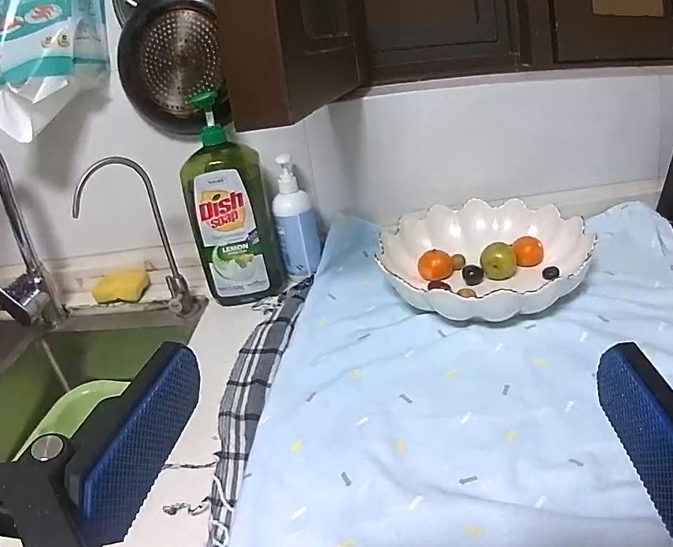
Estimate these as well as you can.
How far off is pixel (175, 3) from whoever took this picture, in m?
0.57 m.
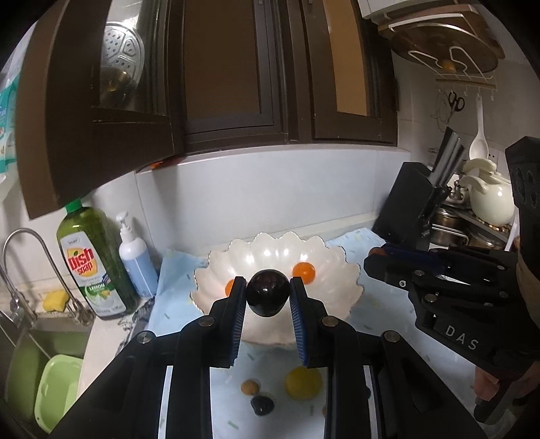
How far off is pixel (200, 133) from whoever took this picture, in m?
0.47 m.
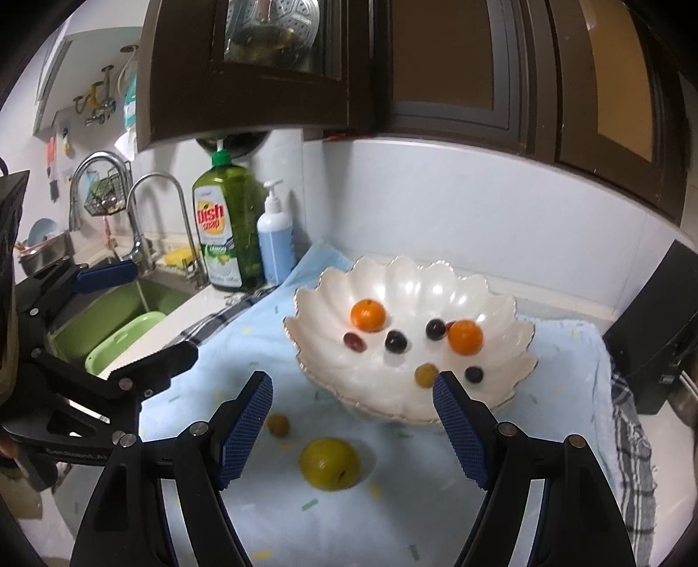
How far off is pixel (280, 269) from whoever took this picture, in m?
0.44 m.
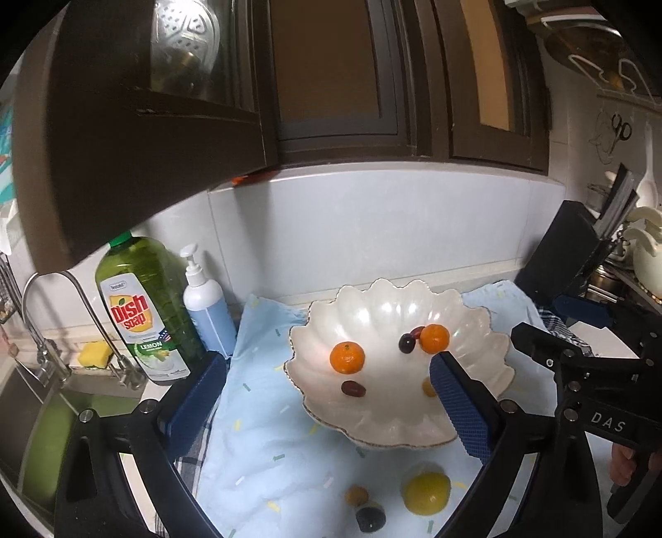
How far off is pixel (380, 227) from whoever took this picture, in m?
0.38 m.
